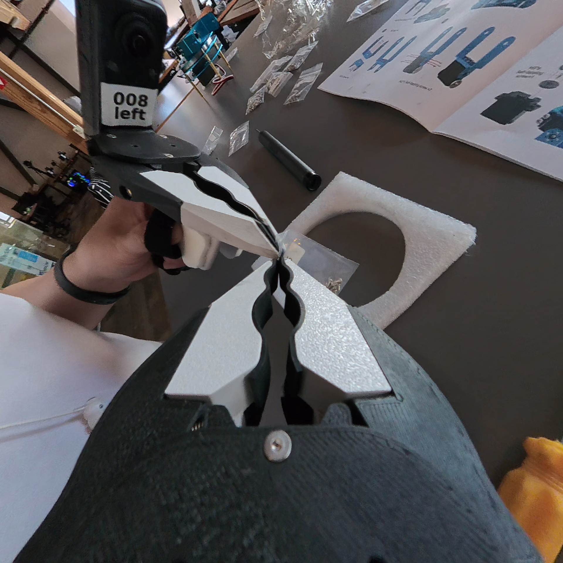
The camera sees pixel (77, 265) at a depth of 21.5 cm.
Seen from the camera, pixel (481, 125) lies at a depth of 16.8 cm.
Measured point to point, pixel (343, 1) and pixel (504, 451) are 61.6 cm apart.
In terms of distance to the camera, between pixel (42, 7) and pixel (202, 317) the larger belongs to pixel (42, 7).
As for pixel (504, 451) and pixel (343, 1), the farther away is pixel (343, 1).
Seen from the camera, pixel (51, 96) lies at a depth of 256.2 cm.
Measured point to point, pixel (202, 317) and pixel (51, 96) are 403.6 cm apart.
